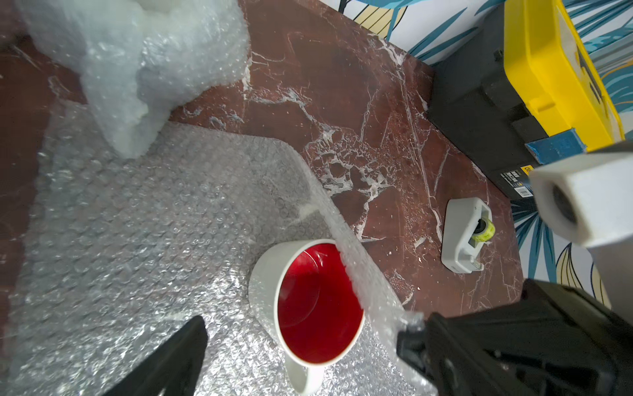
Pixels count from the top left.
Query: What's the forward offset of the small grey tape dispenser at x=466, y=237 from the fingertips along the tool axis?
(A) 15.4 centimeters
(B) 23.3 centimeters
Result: (B) 23.3 centimeters
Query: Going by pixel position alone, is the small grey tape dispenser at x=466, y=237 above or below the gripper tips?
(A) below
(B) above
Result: (B) above
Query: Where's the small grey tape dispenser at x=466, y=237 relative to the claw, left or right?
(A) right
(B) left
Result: (A) right
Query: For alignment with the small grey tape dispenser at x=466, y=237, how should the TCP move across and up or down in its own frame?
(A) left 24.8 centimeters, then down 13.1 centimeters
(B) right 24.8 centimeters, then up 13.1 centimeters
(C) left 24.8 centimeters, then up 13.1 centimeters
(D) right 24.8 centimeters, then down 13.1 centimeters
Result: (D) right 24.8 centimeters, then down 13.1 centimeters
